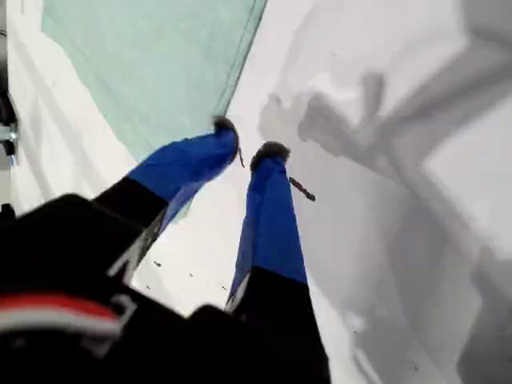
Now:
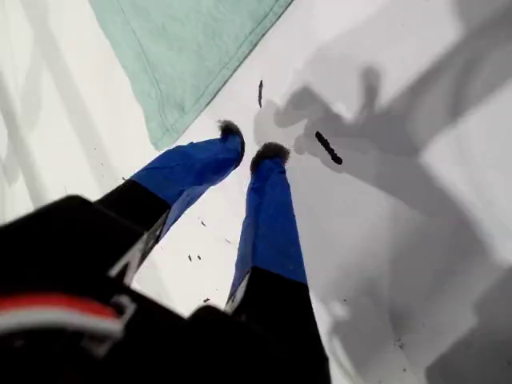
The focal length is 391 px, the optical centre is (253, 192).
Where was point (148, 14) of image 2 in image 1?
[149, 104]
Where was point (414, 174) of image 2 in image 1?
[377, 174]
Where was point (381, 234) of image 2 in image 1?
[368, 240]
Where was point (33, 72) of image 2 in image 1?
[73, 179]
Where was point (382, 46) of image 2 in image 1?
[321, 73]
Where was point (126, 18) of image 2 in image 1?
[134, 112]
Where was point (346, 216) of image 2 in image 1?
[335, 232]
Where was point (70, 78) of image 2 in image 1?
[101, 175]
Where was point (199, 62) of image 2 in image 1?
[191, 129]
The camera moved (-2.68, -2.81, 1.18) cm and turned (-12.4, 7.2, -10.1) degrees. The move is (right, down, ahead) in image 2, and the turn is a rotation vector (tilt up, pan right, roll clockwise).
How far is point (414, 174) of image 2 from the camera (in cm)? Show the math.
In image 1: (377, 174)
Lens distortion: small
With the camera's turn undone = (377, 174) rotated by (12.4, -7.2, 10.1) degrees = (336, 107)
Disparity in x = 336 − 414 = -78 px
Pixels from centre = 336 − 253 = 83 px
Depth = (focal length × move right − pixels from centre × move ahead) ÷ disparity = (391 × (-2.68) − 83 × 1.18) ÷ (-78) = (-1047.88 − 97.94) ÷ (-78) = -1145.82 ÷ (-78) = 14.7 cm
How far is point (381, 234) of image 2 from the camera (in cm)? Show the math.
In image 1: (368, 240)
Lens distortion: small
With the camera's turn undone = (368, 240) rotated by (12.4, -7.2, 10.1) degrees = (313, 170)
Disparity in x = 313 − 381 = -68 px
Pixels from centre = 313 − 253 = 60 px
Depth = (focal length × move right − pixels from centre × move ahead) ÷ disparity = (391 × (-2.68) − 60 × 1.18) ÷ (-68) = (-1047.88 − 70.8) ÷ (-68) = -1118.68 ÷ (-68) = 16.5 cm
